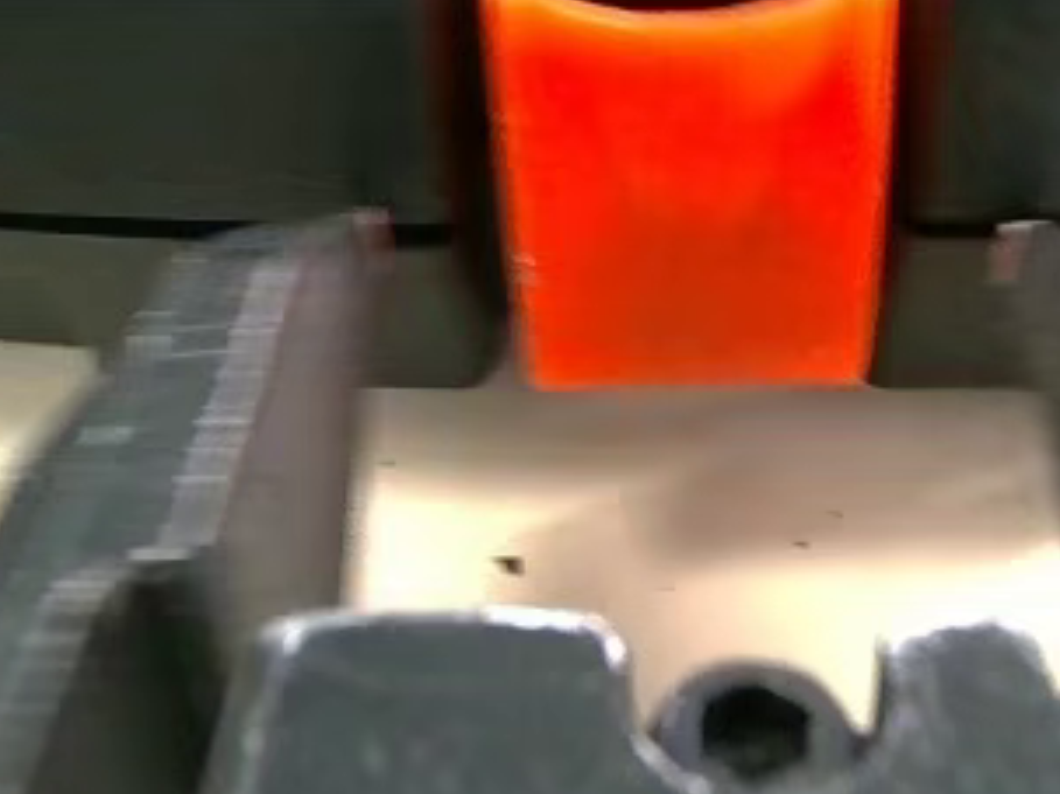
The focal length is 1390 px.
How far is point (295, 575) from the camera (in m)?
0.073
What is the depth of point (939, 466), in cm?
13.1
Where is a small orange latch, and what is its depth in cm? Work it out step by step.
Position in the image: (694, 155)
Opposite edges: (500, 170), (891, 157)
Span in the image = √((891 - 500)² + (170 - 157)²) = 391 px
Physical span ≈ 2.8 cm
Distance from the camera = focal length × physical span / span in the image = 1390 × 2.8 / 391 = 10.0 cm
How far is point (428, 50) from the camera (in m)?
0.101
